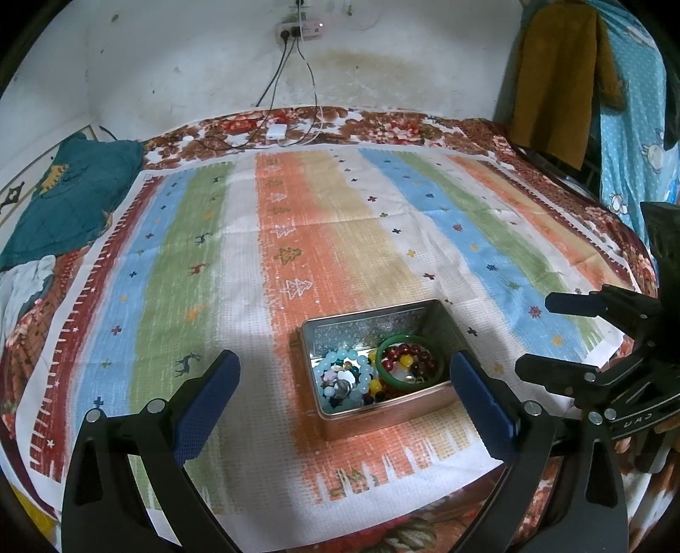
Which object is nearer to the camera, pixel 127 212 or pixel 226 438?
pixel 226 438

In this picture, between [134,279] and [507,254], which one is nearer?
[134,279]

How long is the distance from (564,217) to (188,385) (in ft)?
3.227

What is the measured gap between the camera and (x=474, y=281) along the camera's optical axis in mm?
361

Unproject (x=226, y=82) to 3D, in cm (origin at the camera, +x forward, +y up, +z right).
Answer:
(73.9, 79.5, -47.3)

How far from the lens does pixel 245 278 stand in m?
0.342

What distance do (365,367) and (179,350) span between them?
0.210 metres

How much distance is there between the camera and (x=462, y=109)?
3.420ft

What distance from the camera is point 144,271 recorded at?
333mm

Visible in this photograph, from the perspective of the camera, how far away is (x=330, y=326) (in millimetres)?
233

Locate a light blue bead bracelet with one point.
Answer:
[320, 370]

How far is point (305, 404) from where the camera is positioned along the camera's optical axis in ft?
0.749

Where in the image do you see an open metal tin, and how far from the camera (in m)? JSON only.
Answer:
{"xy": [383, 414], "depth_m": 0.179}

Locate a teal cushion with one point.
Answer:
(68, 200)

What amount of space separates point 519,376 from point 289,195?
1.670 feet

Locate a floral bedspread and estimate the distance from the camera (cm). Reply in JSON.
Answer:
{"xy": [383, 123], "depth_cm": 91.5}

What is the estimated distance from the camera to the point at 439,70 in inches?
34.67

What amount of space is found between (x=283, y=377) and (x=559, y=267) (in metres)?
0.561

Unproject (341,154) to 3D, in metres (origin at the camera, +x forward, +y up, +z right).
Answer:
(0.709, 0.374, -0.010)

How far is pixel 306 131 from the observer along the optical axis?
2.724 ft

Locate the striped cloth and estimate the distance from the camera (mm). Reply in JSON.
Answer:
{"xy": [298, 221], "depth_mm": 446}

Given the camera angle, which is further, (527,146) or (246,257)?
(527,146)

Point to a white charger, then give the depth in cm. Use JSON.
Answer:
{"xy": [277, 131], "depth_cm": 81.9}
